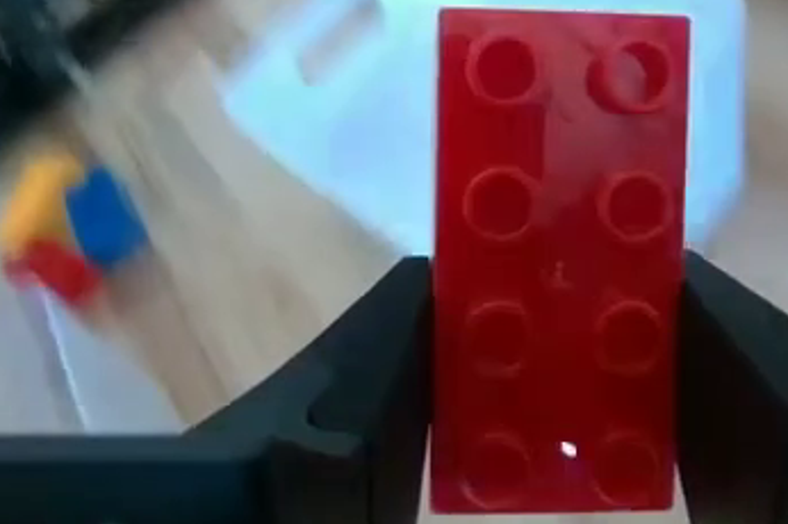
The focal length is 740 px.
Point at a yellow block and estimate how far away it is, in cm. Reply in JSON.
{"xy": [35, 217], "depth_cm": 45.3}
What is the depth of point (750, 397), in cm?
6.7
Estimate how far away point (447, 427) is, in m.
0.090
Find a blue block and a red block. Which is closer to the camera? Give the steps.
Blue block: at (108, 226), depth ≈ 42.1 cm
Red block: at (563, 83), depth ≈ 9.0 cm
Depths: 9.0 < 42.1
Answer: red block
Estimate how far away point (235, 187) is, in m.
0.425
